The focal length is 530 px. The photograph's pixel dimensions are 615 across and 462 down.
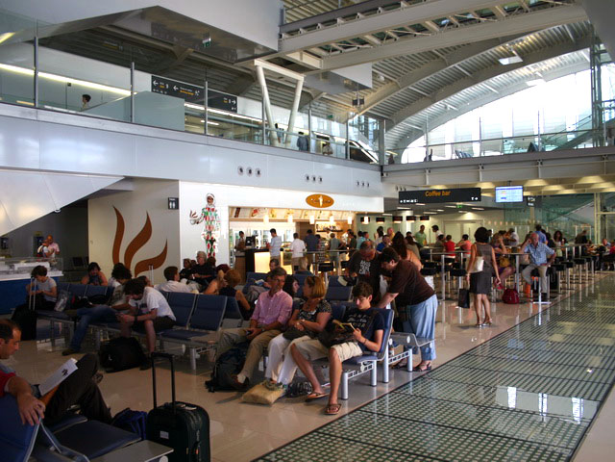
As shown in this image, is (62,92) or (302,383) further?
(62,92)

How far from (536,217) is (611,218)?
3.48m

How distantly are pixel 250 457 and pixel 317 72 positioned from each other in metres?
16.3

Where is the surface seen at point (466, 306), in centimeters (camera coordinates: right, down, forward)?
(294, 139, 986)

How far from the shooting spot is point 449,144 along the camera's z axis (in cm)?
1947

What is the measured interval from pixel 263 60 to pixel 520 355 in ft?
42.8

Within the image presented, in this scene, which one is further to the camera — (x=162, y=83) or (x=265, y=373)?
(x=162, y=83)

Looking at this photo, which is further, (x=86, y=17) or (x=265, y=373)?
(x=86, y=17)

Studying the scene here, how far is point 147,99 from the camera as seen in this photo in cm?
1276

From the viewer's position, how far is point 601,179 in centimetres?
1888

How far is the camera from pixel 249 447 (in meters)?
4.12

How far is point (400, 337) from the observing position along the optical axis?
20.2ft

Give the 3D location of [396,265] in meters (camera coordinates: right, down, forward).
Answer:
(0.99, 0.38, 5.95)

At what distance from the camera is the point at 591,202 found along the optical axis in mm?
28125

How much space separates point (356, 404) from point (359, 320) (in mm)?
866

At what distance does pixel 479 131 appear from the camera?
67.2ft

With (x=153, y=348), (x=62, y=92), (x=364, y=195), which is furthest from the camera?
(x=364, y=195)

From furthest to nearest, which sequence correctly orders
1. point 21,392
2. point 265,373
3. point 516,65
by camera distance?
point 516,65 > point 265,373 > point 21,392

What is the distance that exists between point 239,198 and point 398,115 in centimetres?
2069

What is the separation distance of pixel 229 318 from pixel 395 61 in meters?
21.4

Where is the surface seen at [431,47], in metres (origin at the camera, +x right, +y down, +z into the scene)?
(3.61, -5.32, 15.50)

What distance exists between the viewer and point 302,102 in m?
24.9

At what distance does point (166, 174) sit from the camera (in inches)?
512
